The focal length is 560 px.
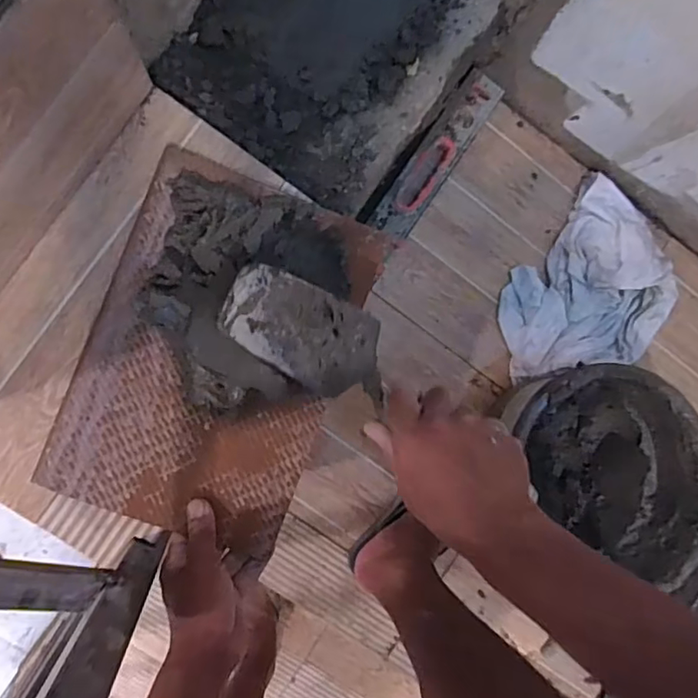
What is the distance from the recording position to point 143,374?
0.524 meters

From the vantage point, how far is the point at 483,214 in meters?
0.827

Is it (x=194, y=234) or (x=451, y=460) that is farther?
(x=194, y=234)

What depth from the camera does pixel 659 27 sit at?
55.2 cm

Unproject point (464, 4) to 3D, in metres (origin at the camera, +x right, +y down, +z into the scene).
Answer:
(0.126, -0.377, 0.599)

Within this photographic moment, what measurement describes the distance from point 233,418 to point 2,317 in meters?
0.233

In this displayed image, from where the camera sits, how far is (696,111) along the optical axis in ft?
2.059

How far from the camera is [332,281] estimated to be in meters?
0.536

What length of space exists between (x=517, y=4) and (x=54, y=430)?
26.90 inches

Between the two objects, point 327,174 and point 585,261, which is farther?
point 585,261

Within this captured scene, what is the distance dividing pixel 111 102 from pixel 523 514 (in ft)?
1.508

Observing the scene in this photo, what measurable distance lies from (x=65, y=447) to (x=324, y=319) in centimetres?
26.9

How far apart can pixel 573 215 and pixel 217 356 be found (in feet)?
1.971

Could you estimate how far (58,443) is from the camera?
51.6 cm

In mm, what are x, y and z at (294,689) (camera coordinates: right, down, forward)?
(-101, 624, 1067)

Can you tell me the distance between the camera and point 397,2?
0.578 metres

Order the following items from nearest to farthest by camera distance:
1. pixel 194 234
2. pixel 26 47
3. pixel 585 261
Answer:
pixel 26 47
pixel 194 234
pixel 585 261

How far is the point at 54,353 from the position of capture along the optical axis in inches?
20.47

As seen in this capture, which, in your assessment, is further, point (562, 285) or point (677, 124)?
point (562, 285)

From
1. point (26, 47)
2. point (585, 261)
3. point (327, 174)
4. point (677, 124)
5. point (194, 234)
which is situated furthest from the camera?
point (585, 261)

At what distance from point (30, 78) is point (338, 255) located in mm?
285

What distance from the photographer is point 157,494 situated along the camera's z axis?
533mm

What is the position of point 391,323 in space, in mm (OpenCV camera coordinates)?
(60, -38, 806)
